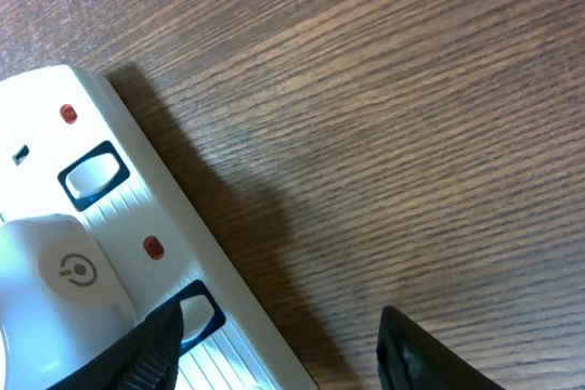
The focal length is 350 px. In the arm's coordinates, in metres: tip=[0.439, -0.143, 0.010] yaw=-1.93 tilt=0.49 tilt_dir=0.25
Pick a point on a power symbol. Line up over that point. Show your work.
Power symbol: pixel (79, 270)
Where the gripper would land: (298, 299)
Offset right in the image ≈ -0.052 m
Offset up in the image ≈ 0.015 m
Image right, in the arm's axes = (cos(yaw), sin(yaw)) = (cos(-1.93), sin(-1.93)) = (-0.352, -0.936)
Image up, in the arm's axes = (-sin(yaw), cos(yaw)) = (0.936, -0.352)
Move = offset right * image right + offset up * image up = -0.052 * (-0.352, -0.936) + 0.015 * (0.936, -0.352) = (0.032, 0.043) m
Goal = tip + move = (0.439, -0.143) + (0.032, 0.043) = (0.471, -0.100) m
Distance to move = sqrt(0.032^2 + 0.043^2) = 0.054 m
Lined up to begin with (within 0.02 m)? 0.054 >= 0.02, so no
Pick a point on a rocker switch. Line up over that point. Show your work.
Rocker switch: pixel (200, 312)
Where the gripper would land: (298, 299)
Offset right in the image ≈ -0.025 m
Offset up in the image ≈ -0.001 m
Image right, in the arm's axes = (cos(yaw), sin(yaw)) = (cos(-1.93), sin(-1.93)) = (-0.352, -0.936)
Image up, in the arm's axes = (-sin(yaw), cos(yaw)) = (0.936, -0.352)
Move = offset right * image right + offset up * image up = -0.025 * (-0.352, -0.936) + (-0.001) * (0.936, -0.352) = (0.008, 0.024) m
Goal = tip + move = (0.439, -0.143) + (0.008, 0.024) = (0.447, -0.119) m
Distance to move = sqrt(0.008^2 + 0.024^2) = 0.025 m
Lined up to begin with (within 0.02 m)? 0.025 >= 0.02, so no
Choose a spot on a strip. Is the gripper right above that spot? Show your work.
Strip: pixel (100, 119)
Where the gripper would land: (298, 299)
Offset right in the image ≈ -0.062 m
Offset up in the image ≈ 0.059 m
Image right, in the arm's axes = (cos(yaw), sin(yaw)) = (cos(-1.93), sin(-1.93)) = (-0.352, -0.936)
Image up, in the arm's axes = (-sin(yaw), cos(yaw)) = (0.936, -0.352)
Move = offset right * image right + offset up * image up = -0.062 * (-0.352, -0.936) + 0.059 * (0.936, -0.352) = (0.077, 0.037) m
Goal = tip + move = (0.439, -0.143) + (0.077, 0.037) = (0.516, -0.106) m
Distance to move = sqrt(0.077^2 + 0.037^2) = 0.085 m
Lined up (within 0.02 m)? 0.085 >= 0.02, so no
